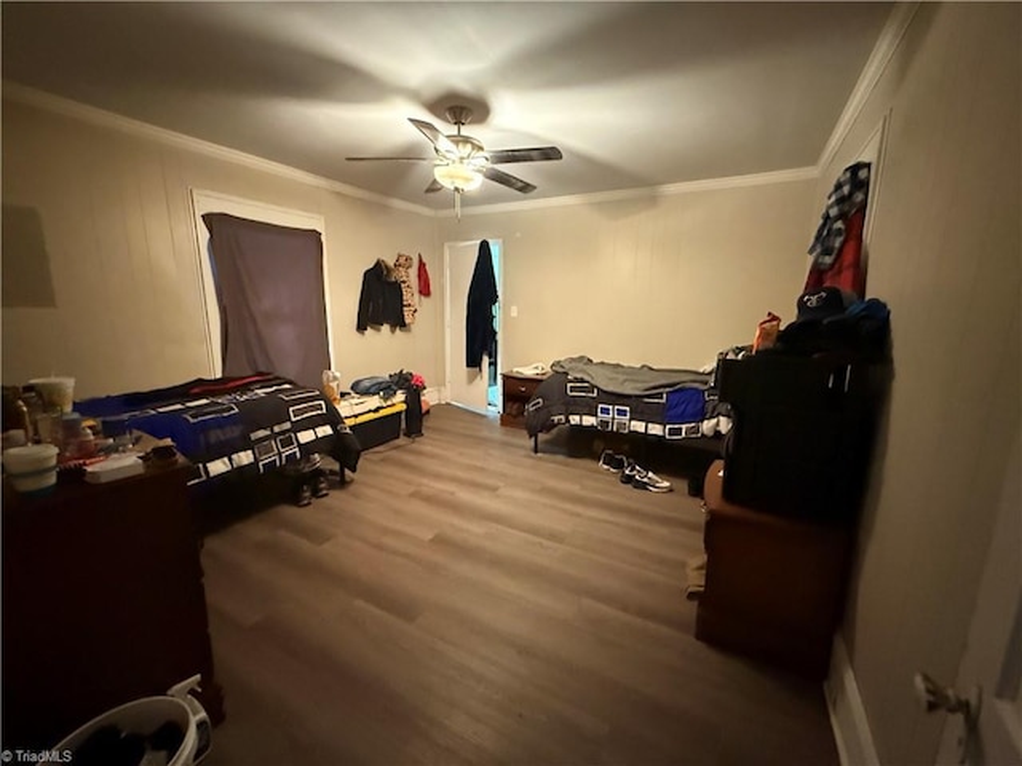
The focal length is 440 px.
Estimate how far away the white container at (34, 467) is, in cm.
105.6
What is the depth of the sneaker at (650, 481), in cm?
321.5
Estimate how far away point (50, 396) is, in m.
1.529
